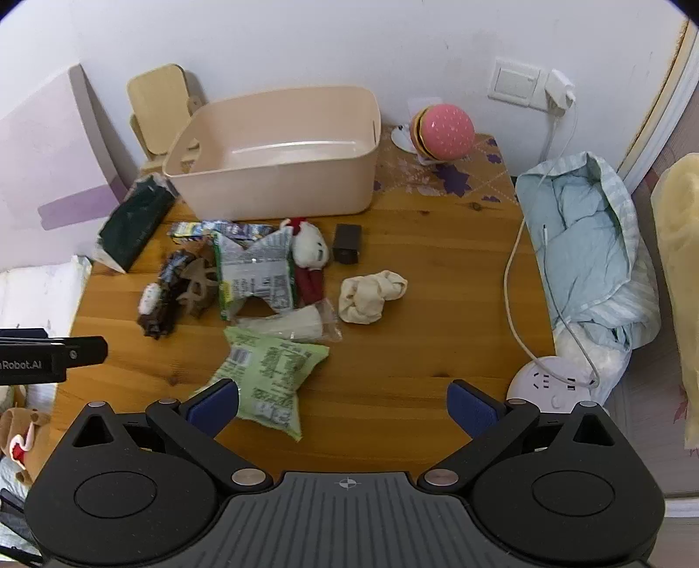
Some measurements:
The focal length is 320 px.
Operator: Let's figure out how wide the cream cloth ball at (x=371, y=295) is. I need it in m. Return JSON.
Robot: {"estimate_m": 0.053}
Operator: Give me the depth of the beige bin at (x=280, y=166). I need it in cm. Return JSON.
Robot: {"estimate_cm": 36.0}
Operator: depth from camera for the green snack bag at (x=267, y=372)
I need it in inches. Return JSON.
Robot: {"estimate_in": 12.1}
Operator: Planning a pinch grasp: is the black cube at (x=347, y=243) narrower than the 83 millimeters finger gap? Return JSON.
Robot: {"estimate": true}
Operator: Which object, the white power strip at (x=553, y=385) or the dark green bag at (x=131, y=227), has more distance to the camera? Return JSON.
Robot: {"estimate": "dark green bag"}
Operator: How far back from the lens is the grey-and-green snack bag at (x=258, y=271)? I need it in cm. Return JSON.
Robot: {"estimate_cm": 35.3}
